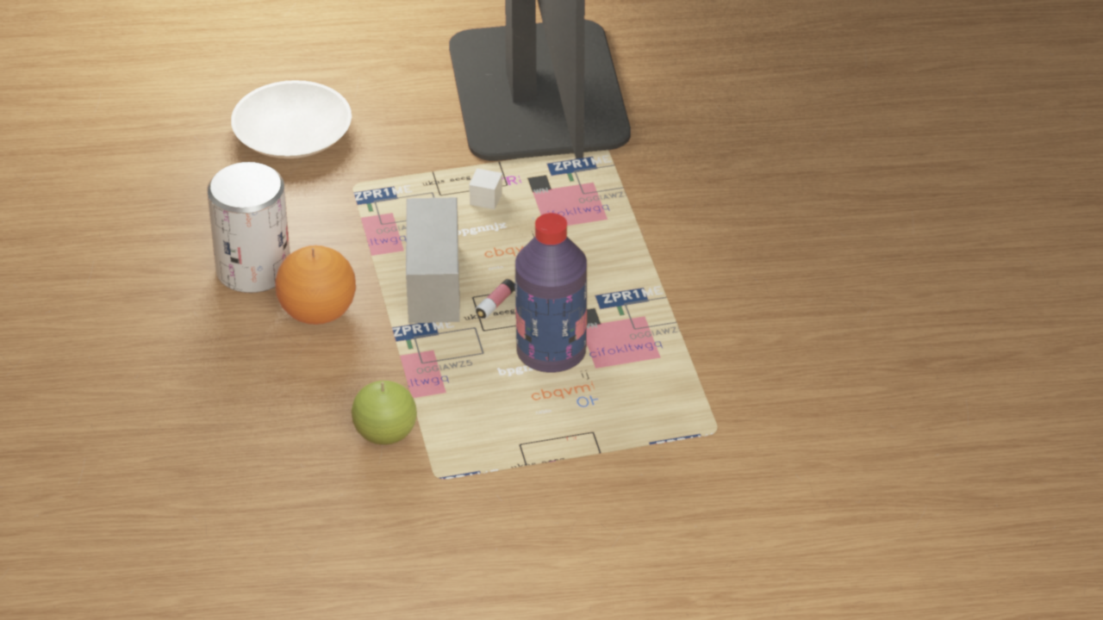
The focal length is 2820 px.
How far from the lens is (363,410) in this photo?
101.00 inches

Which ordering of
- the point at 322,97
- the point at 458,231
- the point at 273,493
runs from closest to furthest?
1. the point at 273,493
2. the point at 458,231
3. the point at 322,97

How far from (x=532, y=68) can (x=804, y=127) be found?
0.290m

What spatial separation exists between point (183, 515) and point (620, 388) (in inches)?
16.81

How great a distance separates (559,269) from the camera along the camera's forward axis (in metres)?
2.592

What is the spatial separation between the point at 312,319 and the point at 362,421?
0.163m

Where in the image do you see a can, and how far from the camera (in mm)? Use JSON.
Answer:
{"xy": [248, 226], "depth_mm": 2689}

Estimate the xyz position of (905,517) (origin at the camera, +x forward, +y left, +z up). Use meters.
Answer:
(2.528, -0.317, -0.186)

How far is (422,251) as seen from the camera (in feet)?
8.854

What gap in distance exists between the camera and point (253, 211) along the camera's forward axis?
2679 mm

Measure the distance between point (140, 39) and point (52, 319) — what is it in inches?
17.79

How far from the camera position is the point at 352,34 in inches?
120.61

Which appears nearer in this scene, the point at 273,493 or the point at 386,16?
the point at 273,493

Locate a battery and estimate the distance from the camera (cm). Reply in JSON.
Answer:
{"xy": [495, 299], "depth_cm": 272.4}

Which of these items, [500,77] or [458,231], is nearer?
[458,231]

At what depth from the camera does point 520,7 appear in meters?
2.876

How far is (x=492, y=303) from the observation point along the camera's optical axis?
8.926 ft

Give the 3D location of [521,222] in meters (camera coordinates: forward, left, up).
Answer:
(2.829, 0.030, 0.088)

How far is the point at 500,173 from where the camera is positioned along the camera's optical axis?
284.4 centimetres
